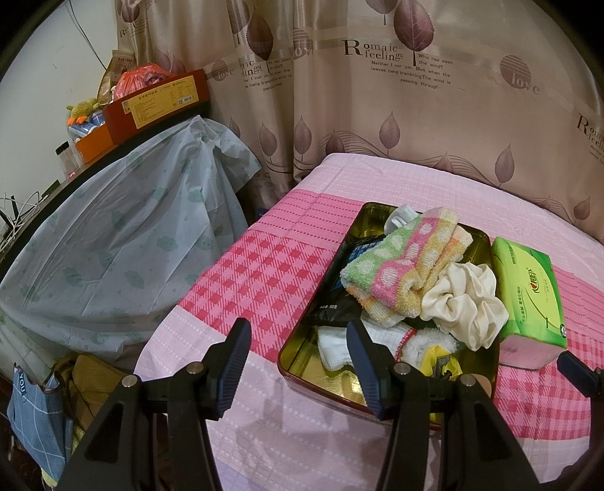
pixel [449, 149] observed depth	38.7 cm.
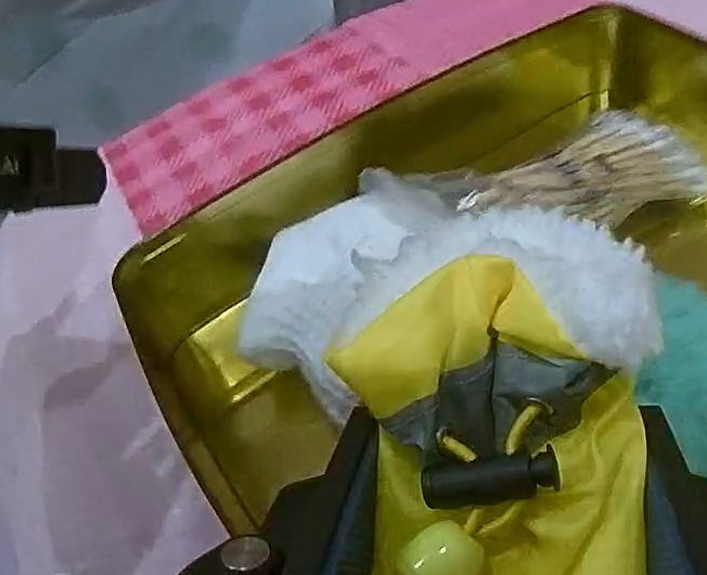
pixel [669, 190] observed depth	21.7 cm.
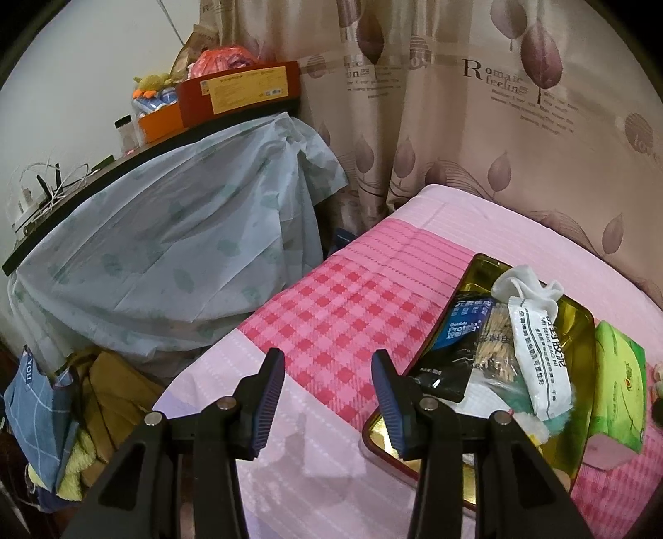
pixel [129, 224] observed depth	43.3 cm.
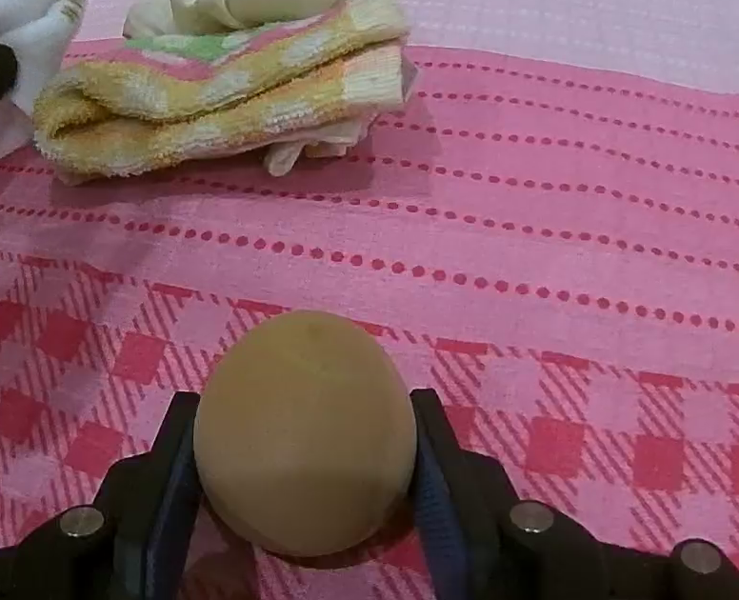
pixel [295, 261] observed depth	15.8 cm.
